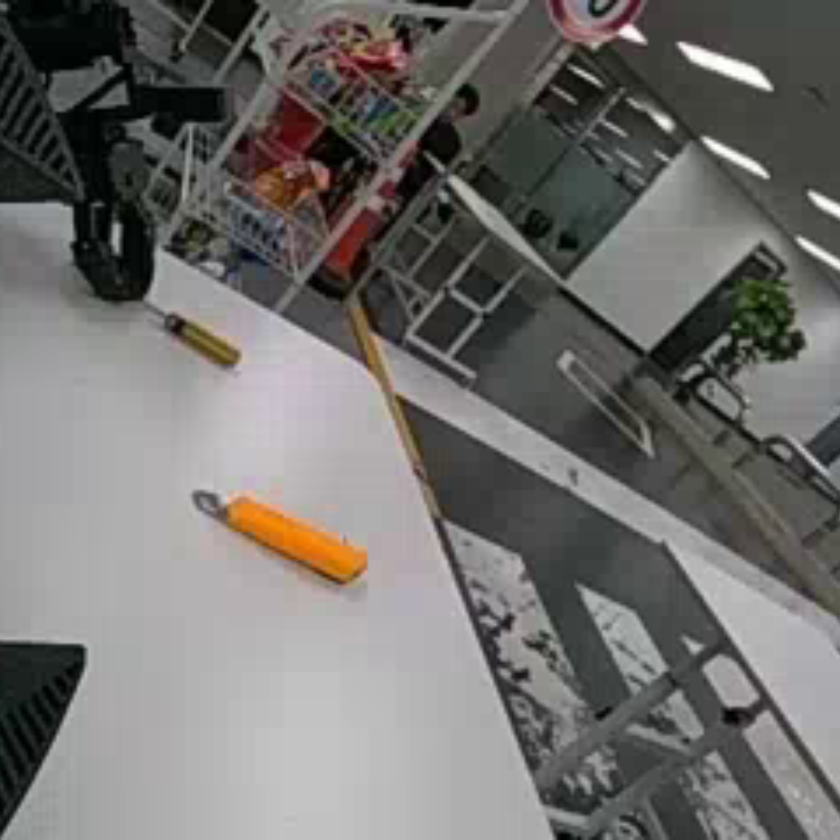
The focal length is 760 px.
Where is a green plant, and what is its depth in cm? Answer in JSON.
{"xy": [764, 341], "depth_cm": 690.8}
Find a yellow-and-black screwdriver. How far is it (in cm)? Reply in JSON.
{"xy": [190, 330], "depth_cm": 74.0}
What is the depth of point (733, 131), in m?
6.853
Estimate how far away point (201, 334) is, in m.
0.750
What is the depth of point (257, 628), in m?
0.506
